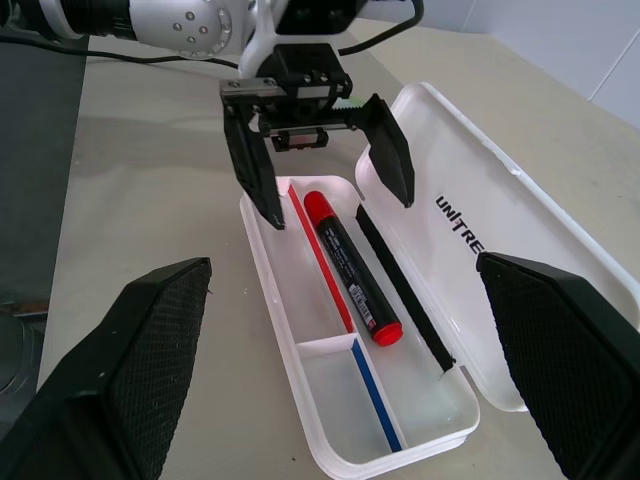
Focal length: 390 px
**The red marker — how wide is it in reality?**
17 mm

**How far is the red marker away from the open pencil case?**
108 mm

**In terms of distance to the camera, which is greater: the red marker or the open pencil case?**
the red marker

